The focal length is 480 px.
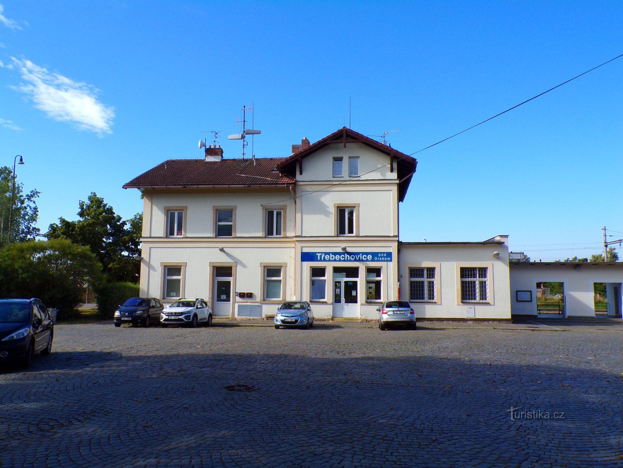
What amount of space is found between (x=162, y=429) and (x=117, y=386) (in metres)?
3.20

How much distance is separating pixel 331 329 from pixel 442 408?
16.1 m

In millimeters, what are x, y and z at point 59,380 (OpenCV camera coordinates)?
(-4986, 2901, 9438)

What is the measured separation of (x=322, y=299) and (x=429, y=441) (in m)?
22.4

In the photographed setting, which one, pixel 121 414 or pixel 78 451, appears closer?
pixel 78 451

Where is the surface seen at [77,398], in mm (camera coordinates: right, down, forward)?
(-3865, 2722, 7883)

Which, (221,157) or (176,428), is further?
(221,157)

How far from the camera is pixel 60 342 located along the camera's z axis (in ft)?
53.1

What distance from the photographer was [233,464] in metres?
4.92

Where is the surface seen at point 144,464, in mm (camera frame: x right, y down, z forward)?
(-1720, 2372, 4914)

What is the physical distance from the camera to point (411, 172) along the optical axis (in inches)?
1163

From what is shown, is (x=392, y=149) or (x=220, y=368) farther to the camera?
(x=392, y=149)

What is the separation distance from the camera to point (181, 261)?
29.7 meters

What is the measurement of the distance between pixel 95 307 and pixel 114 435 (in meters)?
41.0

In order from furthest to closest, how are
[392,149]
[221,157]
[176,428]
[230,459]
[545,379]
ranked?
1. [221,157]
2. [392,149]
3. [545,379]
4. [176,428]
5. [230,459]

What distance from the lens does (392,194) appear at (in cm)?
2838

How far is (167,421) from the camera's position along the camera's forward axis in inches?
256

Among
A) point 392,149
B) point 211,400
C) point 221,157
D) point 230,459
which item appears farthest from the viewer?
point 221,157

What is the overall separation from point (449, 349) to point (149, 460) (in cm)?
1184

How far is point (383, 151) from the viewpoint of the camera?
93.1 feet

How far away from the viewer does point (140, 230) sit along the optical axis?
4653cm

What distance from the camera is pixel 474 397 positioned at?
8.30 metres

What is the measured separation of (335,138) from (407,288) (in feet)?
32.4
